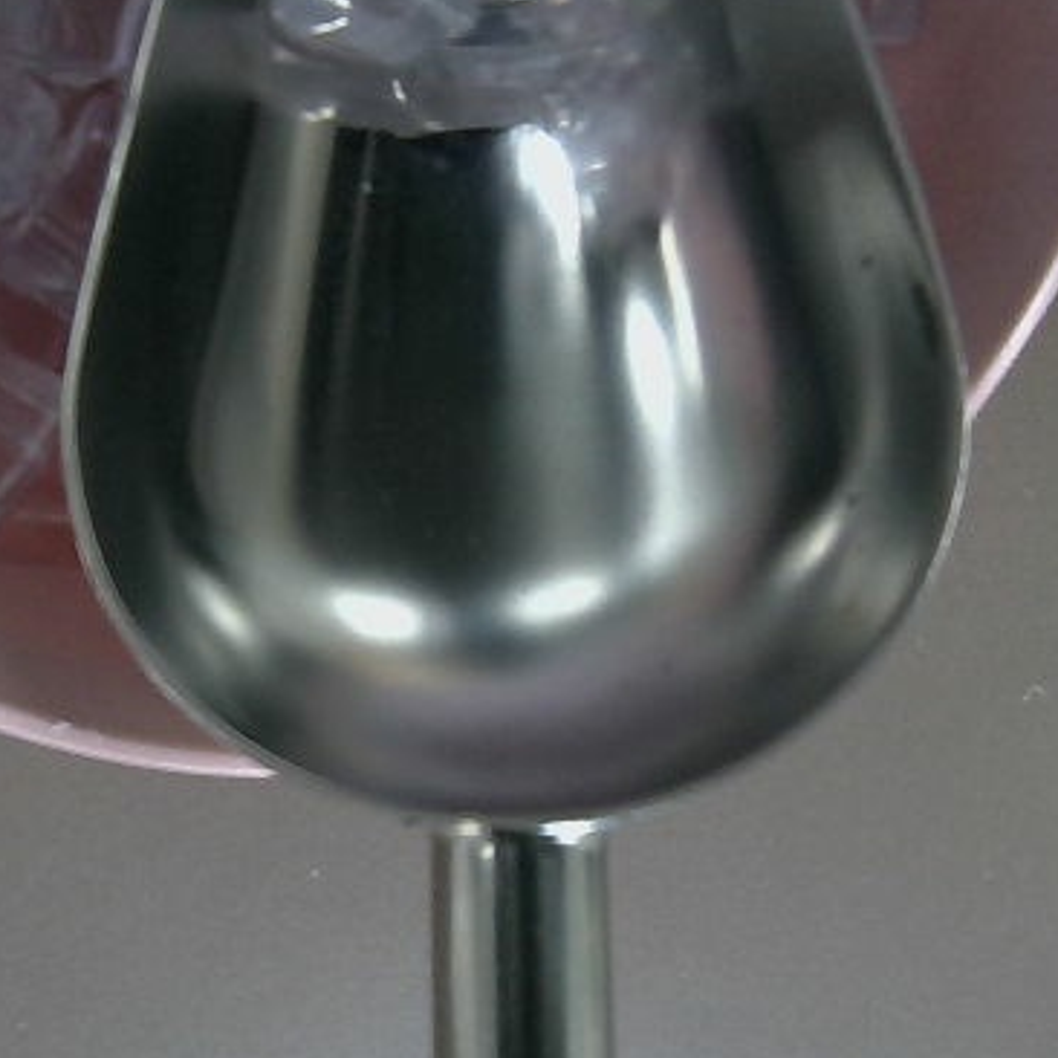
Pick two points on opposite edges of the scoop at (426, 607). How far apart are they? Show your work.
Physical size ≈ 7.9 cm
Edge pixels: (111, 607), (906, 607)
Apparent size = 906 − 111 = 795 px
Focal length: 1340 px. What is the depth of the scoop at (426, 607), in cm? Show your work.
Depth = focal length × physical size / apparent size = 1340 × 7.9 / 795 = 13.3 cm
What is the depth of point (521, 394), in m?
0.133
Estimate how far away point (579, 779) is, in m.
0.119
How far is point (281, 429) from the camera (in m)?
0.134
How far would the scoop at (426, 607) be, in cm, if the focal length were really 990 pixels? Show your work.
Depth = focal length × physical size / apparent size = 990 × 7.9 / 795 = 9.8 cm
